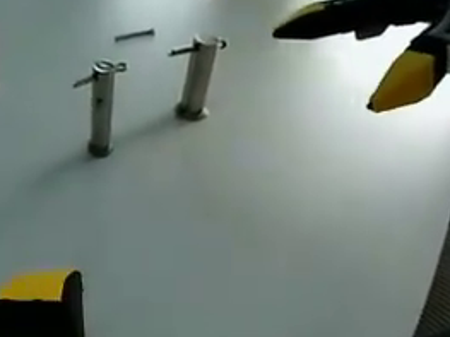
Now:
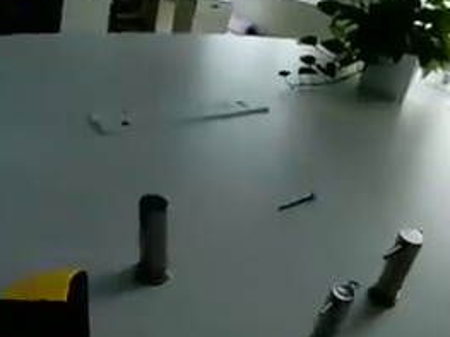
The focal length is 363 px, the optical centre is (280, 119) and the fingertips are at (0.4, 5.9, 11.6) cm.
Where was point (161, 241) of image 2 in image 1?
out of view
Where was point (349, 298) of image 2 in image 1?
[108, 70]
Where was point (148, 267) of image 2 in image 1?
out of view
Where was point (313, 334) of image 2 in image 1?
[92, 124]
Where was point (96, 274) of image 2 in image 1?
out of view
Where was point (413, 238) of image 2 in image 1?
[208, 41]
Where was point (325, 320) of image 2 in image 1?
[92, 101]
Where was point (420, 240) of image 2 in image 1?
[215, 43]
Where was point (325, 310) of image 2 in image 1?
[90, 89]
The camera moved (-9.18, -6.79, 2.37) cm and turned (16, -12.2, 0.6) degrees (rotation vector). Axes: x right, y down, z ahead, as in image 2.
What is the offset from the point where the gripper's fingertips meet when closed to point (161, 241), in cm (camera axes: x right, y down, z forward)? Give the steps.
Same point in image 1: out of view, so can't triangulate
Depth by eye ≈ 21.8 cm
Right of the camera ≈ -7.8 cm
Down from the camera ≈ 8.0 cm
From the fingertips = (right, down, depth) - fingertips = (-7.8, 8.0, 21.8) - (0.4, 5.9, 11.6) = (-8.2, 2.1, 10.2) cm
If I closed now, would that point be between the fingertips? no
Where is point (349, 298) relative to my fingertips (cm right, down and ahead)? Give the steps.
Same point in image 1: (108, 70)
Lens distortion: too large to triangulate
Depth by eye ≈ 17.6 cm
Right of the camera ≈ 3.7 cm
Down from the camera ≈ 9.7 cm
From the fingertips = (right, down, depth) - fingertips = (3.7, 9.7, 17.6) - (0.4, 5.9, 11.6) = (3.3, 3.8, 6.0) cm
If I closed now, would that point be between the fingertips? no
